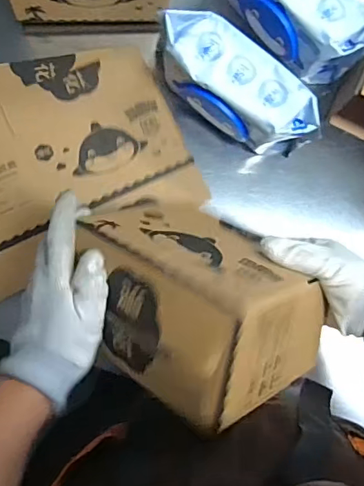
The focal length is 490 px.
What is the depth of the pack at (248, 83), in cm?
57.8
